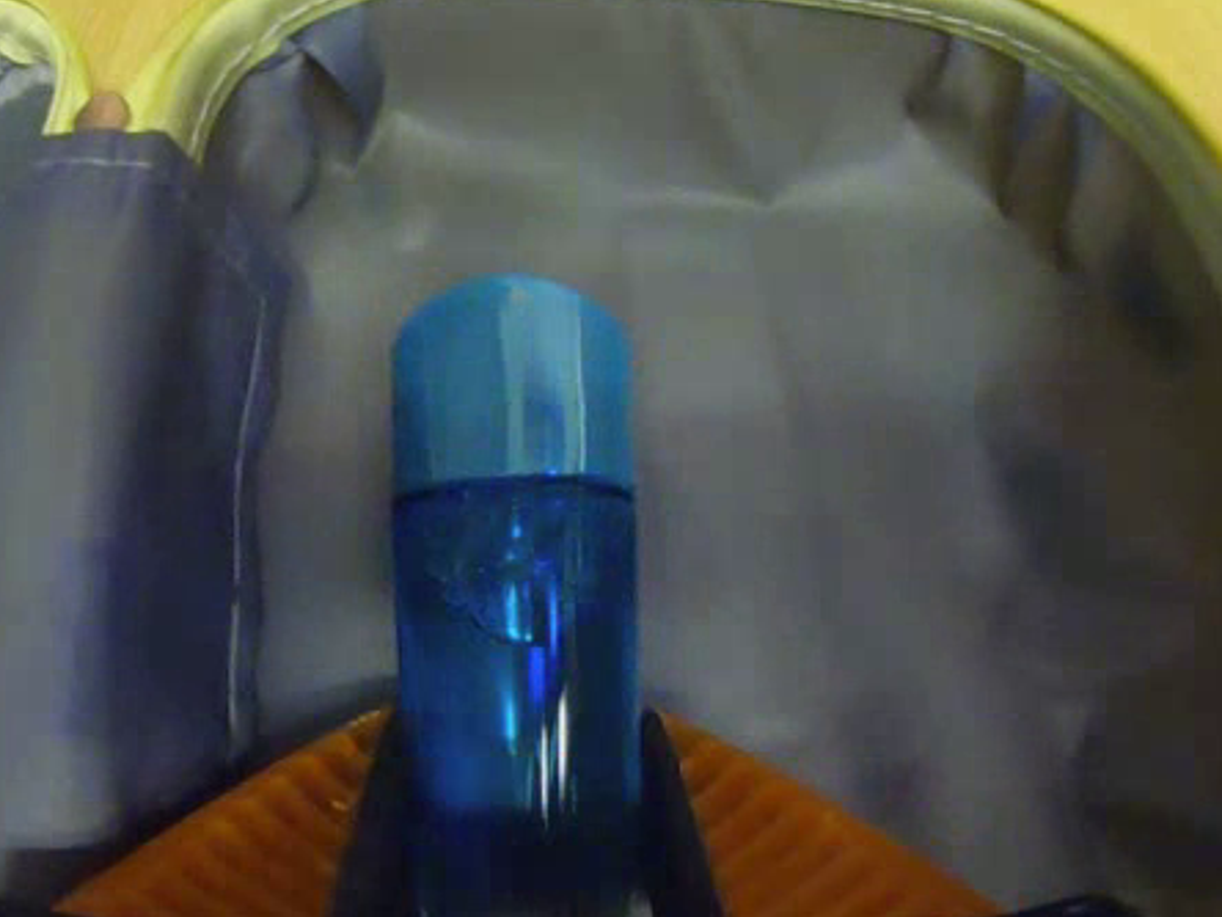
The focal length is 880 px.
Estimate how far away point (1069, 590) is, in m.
0.175
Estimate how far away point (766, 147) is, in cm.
21.9
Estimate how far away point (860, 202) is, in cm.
22.5
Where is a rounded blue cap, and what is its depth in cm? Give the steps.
Location: (551, 411)
Edges: (394, 385), (627, 379)
Apparent size = √((627 - 394)² + (385 - 379)²) = 233 px
Actual size ≈ 4.0 cm
Depth = focal length · actual size / apparent size = 880 · 4.0 / 233 = 15.1 cm
